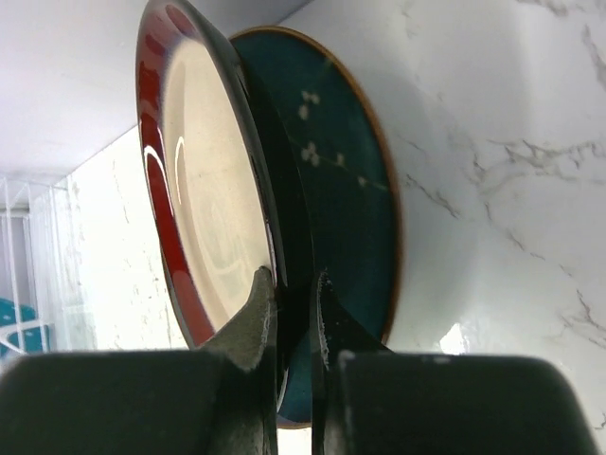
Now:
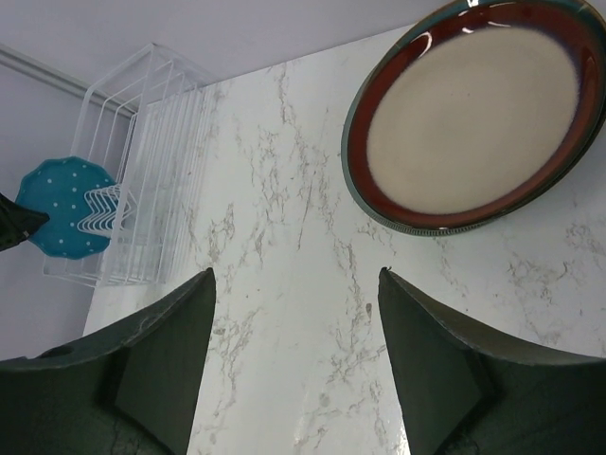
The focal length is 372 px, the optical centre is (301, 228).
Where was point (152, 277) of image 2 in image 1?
hidden
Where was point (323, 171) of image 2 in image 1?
hidden
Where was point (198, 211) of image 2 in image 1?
[96, 330]
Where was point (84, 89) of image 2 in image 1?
out of view
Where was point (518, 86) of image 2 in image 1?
hidden
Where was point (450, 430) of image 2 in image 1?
on the gripper
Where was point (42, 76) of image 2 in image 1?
out of view
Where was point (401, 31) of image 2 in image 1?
hidden
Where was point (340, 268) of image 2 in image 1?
hidden
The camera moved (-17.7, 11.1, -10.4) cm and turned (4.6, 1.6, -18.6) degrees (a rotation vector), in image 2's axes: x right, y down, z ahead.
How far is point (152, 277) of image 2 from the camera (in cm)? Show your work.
In image 1: hidden, so can't triangulate
Depth ≈ 66.6 cm
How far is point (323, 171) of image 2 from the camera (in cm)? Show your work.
In image 1: hidden, so can't triangulate
Depth ≈ 45.0 cm
